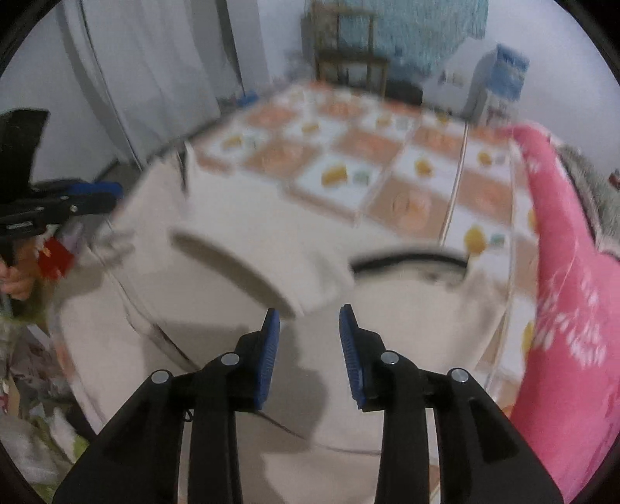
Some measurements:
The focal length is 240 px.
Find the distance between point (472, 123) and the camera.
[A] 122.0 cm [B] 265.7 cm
A
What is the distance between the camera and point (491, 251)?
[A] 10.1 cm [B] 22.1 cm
B
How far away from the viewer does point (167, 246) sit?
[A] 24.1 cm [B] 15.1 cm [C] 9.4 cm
A
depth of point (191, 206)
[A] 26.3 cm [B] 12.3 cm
A
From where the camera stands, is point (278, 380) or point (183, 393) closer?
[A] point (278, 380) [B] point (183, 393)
B
